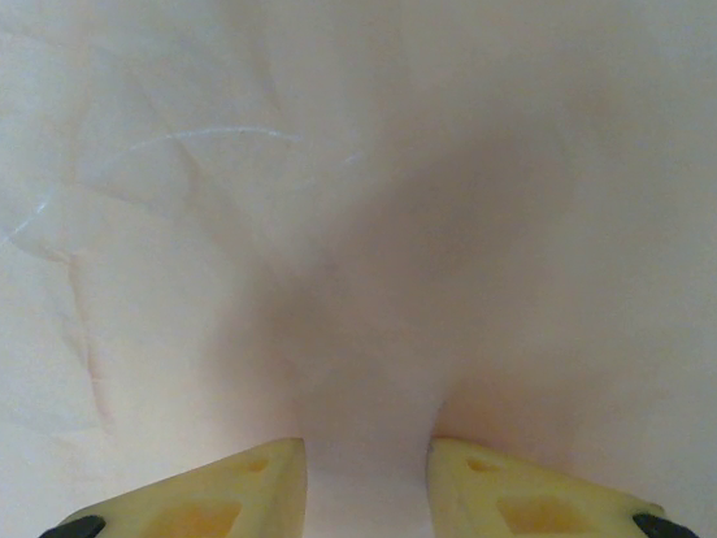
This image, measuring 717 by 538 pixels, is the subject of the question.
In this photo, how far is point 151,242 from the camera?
0.286 feet

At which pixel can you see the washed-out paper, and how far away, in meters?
(343,148), 0.074 meters

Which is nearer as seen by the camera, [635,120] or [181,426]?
[635,120]

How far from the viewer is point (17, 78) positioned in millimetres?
79

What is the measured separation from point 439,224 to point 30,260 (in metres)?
0.074

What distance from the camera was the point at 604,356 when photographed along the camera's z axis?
0.080 metres

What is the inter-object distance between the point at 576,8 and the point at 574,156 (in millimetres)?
18

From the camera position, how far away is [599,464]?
88 mm

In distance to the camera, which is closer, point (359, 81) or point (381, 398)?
point (359, 81)

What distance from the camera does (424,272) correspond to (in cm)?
8.0

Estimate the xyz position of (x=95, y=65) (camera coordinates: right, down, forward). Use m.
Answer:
(-0.039, -0.030, 0.076)

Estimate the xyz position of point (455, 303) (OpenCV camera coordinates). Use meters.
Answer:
(0.015, 0.005, 0.081)

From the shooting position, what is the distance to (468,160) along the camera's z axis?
0.072 meters

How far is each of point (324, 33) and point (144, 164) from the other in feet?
0.116

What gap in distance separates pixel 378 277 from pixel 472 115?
0.093ft

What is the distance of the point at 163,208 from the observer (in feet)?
0.275

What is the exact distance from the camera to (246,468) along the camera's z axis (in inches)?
3.10

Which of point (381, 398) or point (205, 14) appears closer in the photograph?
point (205, 14)
